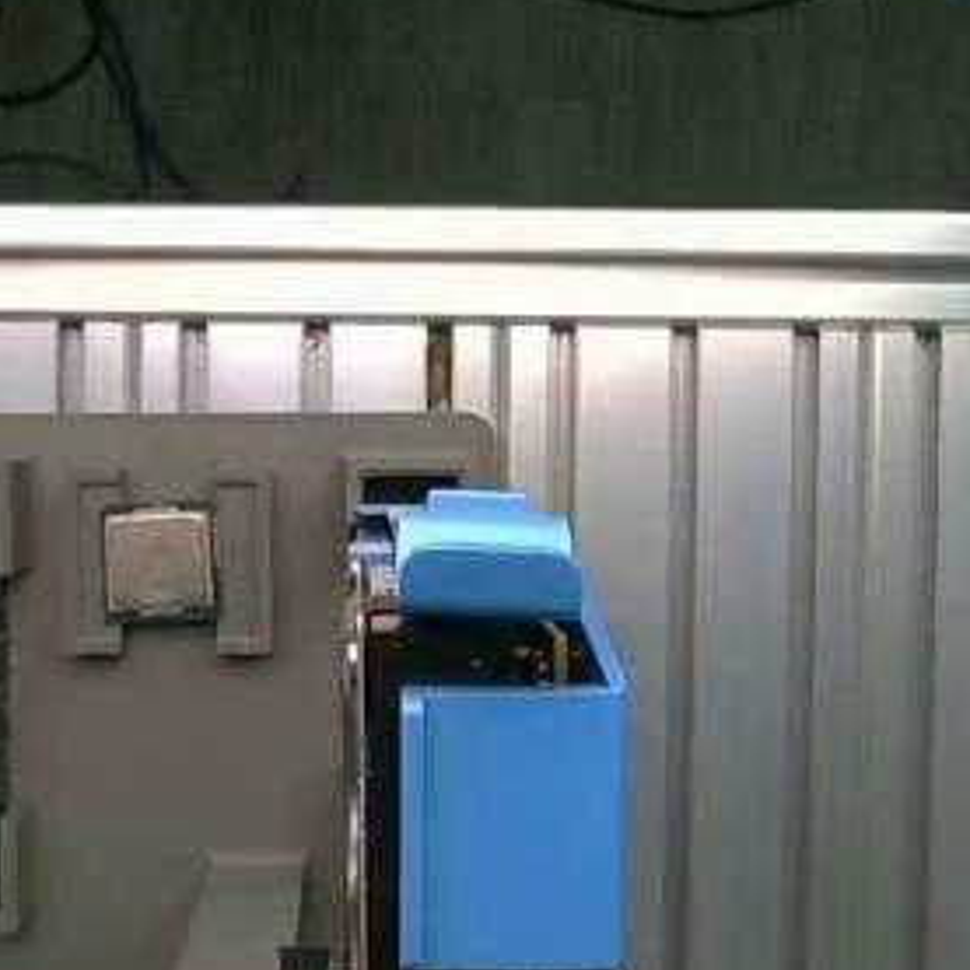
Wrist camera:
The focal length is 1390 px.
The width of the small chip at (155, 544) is 3.4 cm.
